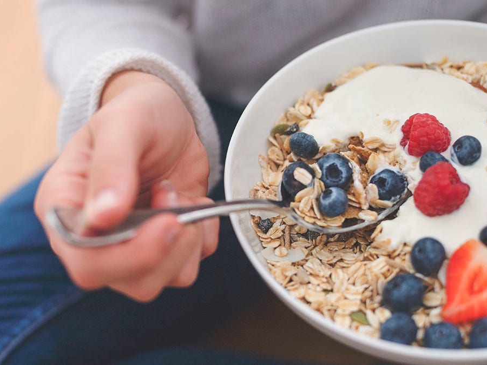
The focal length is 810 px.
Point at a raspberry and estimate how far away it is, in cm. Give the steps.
Position in the image: (440, 190)
Edges: (420, 211), (456, 170)
Size in pixels = sqrt((456 - 420)^2 + (211 - 170)^2) = 55 px
Real size: about 2.3 cm
Depth = focal length * real size / size in pixels = 810 * 2.3 / 55 = 33.9 cm
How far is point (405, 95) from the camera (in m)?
0.389
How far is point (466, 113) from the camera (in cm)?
37.6
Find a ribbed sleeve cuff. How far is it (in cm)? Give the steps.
Position in the image: (147, 64)
Edges: (74, 80), (212, 118)
Size in pixels = sqrt((212 - 74)^2 + (118 - 80)^2) = 143 px
Real size: about 7.8 cm
Depth = focal length * real size / size in pixels = 810 * 7.8 / 143 = 44.2 cm
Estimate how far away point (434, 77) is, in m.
0.391
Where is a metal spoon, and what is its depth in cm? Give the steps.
Position in the image: (189, 214)
Edges: (49, 225), (410, 193)
Size in pixels = sqrt((410 - 49)^2 + (225 - 193)^2) = 362 px
Real size: about 14.7 cm
Depth = focal length * real size / size in pixels = 810 * 14.7 / 362 = 32.9 cm
